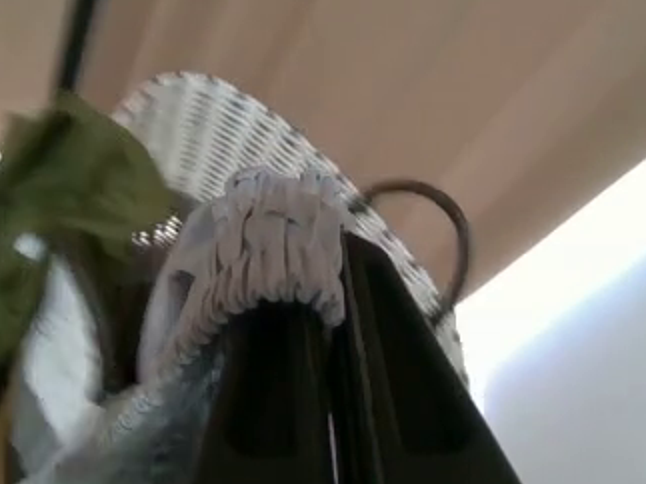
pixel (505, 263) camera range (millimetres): 1060
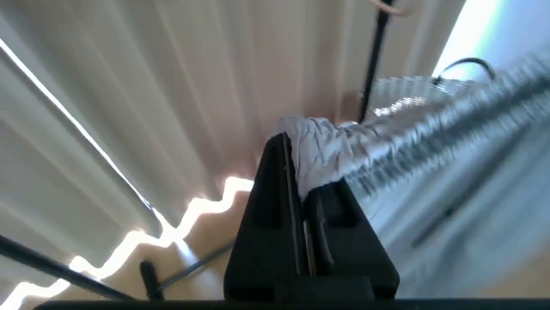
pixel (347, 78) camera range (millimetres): 1052
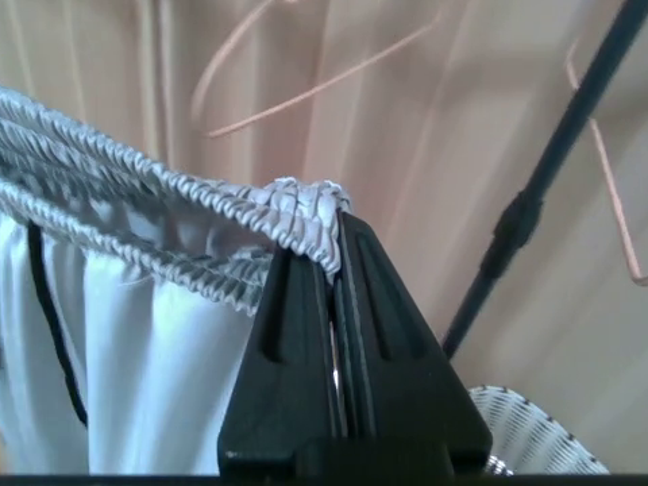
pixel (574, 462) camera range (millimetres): 662
